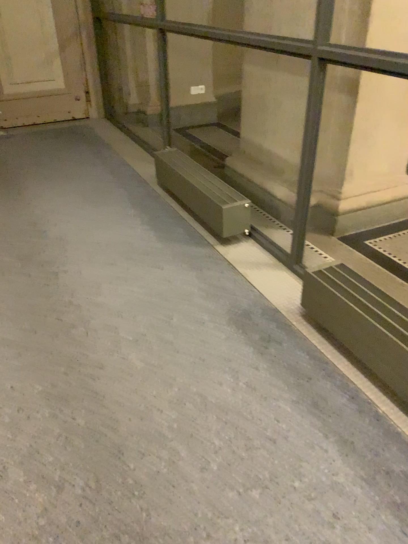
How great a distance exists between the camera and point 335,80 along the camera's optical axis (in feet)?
8.58

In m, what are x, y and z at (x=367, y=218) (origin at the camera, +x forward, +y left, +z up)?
(3.08, -1.12, 0.32)

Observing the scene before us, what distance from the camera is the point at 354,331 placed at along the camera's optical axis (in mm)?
1812

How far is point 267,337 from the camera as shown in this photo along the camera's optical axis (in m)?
2.10

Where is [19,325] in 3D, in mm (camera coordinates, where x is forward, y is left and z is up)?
(2193, 896, -288)

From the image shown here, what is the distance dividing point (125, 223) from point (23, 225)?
2.35 ft

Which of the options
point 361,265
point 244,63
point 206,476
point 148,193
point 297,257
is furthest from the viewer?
point 148,193

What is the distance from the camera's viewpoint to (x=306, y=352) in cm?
200

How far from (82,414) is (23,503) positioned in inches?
14.4

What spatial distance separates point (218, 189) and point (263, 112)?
67 centimetres

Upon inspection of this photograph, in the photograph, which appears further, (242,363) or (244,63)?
(244,63)

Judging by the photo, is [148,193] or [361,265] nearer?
[361,265]

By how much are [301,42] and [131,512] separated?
2.06 metres

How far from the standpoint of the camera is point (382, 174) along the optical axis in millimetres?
3080

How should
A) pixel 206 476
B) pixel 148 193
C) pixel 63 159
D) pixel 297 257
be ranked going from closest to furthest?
1. pixel 206 476
2. pixel 297 257
3. pixel 148 193
4. pixel 63 159

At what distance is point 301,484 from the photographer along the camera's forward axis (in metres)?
1.48

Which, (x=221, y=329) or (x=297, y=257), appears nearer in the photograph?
(x=221, y=329)

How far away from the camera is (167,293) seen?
2416 millimetres

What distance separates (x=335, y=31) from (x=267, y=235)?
1239 millimetres

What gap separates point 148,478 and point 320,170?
219 centimetres

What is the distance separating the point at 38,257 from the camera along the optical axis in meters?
2.77

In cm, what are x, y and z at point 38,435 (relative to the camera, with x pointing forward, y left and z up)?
(165, 60, -62)

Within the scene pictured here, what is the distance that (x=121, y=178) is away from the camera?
3.89 meters
